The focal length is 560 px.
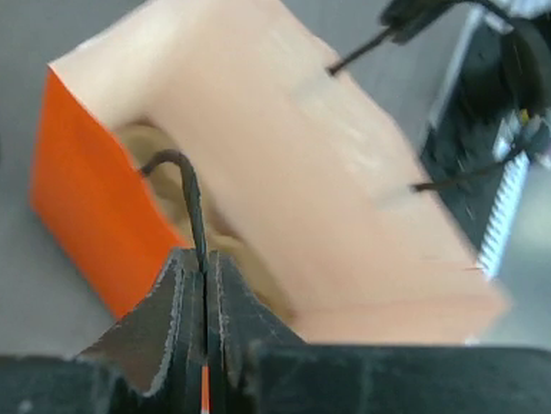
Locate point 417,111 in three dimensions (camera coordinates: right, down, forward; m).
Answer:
(0.155, -0.106, 0.637)

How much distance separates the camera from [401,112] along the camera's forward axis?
2.065ft

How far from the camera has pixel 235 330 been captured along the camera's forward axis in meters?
0.090

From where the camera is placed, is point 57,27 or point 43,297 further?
point 57,27

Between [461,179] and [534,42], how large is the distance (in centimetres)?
15.5

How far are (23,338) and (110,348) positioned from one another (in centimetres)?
42.0

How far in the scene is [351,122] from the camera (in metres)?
0.313

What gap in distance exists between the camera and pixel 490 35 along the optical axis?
68.8cm

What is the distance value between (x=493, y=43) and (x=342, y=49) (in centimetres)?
19.4

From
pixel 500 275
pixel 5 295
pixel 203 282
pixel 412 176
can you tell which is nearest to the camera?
pixel 203 282

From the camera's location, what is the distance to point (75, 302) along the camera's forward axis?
46.8cm

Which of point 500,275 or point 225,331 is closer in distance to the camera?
point 225,331

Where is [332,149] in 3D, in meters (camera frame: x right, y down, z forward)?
(0.032, -0.033, 0.328)

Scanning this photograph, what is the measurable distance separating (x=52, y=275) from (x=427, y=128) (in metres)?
0.421

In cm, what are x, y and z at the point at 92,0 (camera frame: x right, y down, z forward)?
(-17.9, -20.1, 52.7)

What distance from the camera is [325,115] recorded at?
0.321 metres

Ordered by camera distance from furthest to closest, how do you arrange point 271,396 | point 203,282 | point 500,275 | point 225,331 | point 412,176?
point 500,275, point 412,176, point 203,282, point 225,331, point 271,396

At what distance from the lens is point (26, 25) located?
499 millimetres

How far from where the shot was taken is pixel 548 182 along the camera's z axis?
0.681 metres

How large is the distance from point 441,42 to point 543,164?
183 mm

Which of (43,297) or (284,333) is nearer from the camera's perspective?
(284,333)

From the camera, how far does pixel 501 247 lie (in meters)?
0.638
